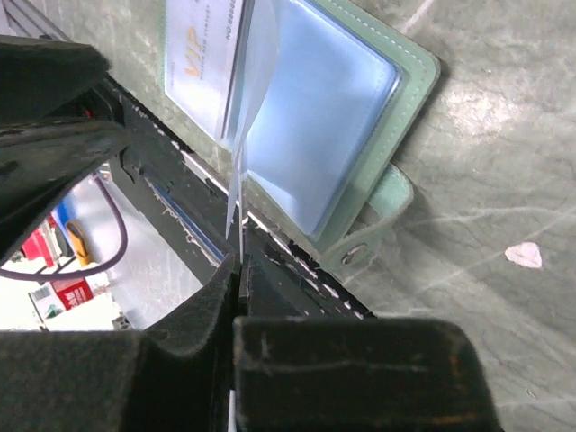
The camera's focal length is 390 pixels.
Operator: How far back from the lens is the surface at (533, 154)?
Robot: Approx. 0.114 m.
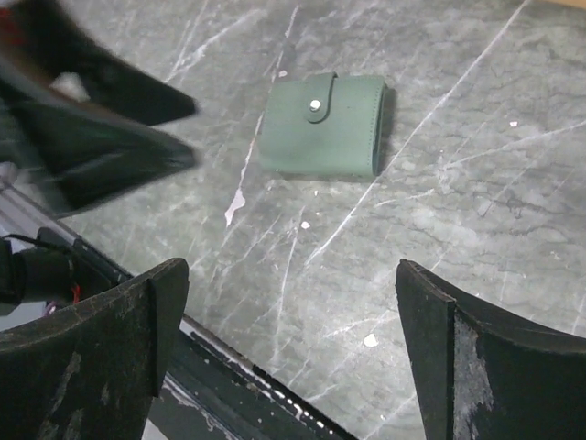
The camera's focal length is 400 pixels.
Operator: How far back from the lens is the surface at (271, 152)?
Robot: Approx. 0.347 m.
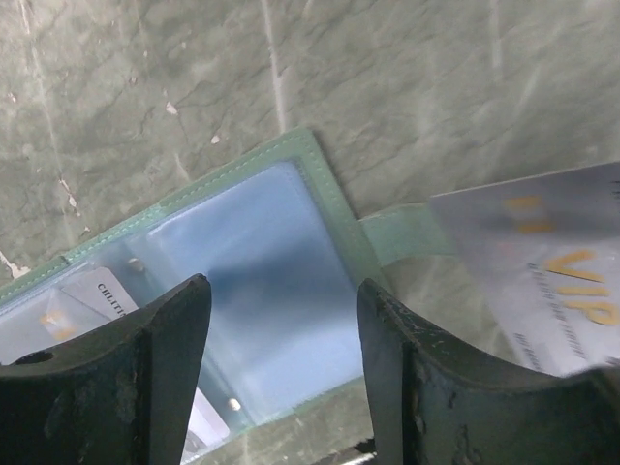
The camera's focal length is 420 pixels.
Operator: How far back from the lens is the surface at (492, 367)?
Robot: Approx. 0.073 m.
